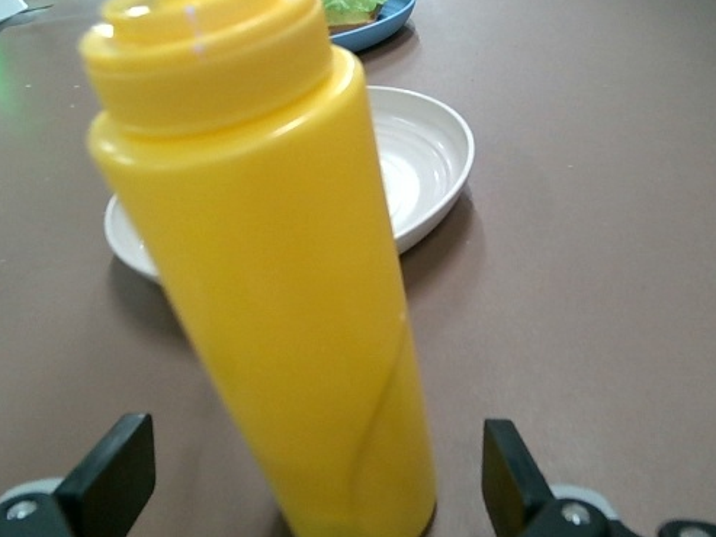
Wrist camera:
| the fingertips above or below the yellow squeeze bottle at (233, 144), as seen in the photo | below |
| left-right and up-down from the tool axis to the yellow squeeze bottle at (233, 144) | left 0.007 metres and up 0.080 metres |
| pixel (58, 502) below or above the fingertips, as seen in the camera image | below |
